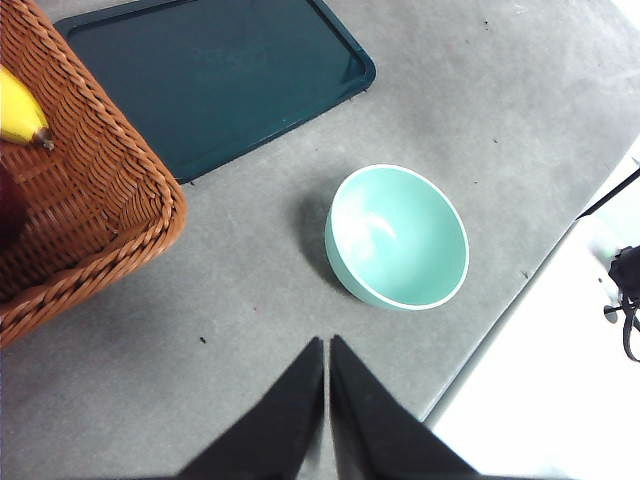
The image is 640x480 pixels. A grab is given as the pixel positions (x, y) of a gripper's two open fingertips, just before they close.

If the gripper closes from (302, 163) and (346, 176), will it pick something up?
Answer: No

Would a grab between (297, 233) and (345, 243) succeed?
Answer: Yes

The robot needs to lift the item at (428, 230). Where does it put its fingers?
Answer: [[376, 257], [464, 310]]

